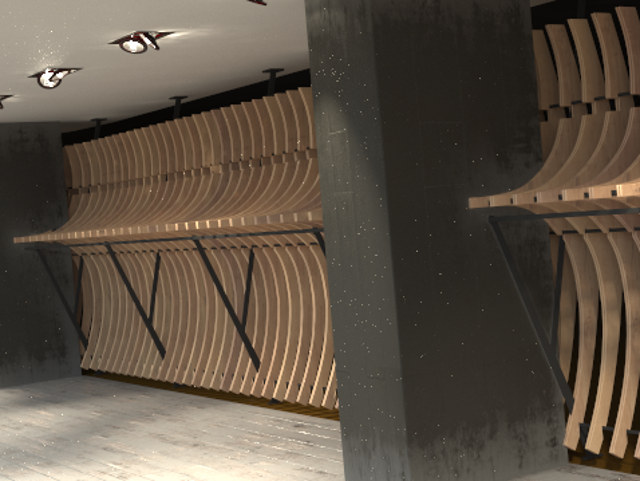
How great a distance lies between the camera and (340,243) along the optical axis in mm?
6515

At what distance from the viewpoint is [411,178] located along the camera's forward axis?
620cm

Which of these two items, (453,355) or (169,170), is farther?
(169,170)

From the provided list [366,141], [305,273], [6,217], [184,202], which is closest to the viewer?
[366,141]

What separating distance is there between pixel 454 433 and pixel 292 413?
3179mm

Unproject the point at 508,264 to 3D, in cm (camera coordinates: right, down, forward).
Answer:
(104, 13, 653)

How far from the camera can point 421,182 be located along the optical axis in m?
6.23

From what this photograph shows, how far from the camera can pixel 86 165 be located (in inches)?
513

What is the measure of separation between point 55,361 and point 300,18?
6.69 meters

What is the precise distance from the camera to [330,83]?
647 cm

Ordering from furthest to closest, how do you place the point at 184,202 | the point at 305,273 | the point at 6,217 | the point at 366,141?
the point at 6,217 → the point at 184,202 → the point at 305,273 → the point at 366,141

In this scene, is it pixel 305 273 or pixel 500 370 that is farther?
pixel 305 273

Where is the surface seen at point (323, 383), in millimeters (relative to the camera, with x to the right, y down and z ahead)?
(29, 1091, 9091)

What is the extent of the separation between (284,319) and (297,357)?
0.47 metres

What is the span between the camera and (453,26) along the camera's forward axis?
638cm

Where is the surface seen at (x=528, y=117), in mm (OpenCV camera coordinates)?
(1178, -697, 6650)

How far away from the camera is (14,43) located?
25.0ft

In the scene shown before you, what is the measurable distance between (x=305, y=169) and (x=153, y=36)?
2.02m

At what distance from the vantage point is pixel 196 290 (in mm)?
11181

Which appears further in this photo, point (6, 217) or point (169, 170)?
point (6, 217)

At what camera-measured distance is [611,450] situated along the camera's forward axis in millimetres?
6416

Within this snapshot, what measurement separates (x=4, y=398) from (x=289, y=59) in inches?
185

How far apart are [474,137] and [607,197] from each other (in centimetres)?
101
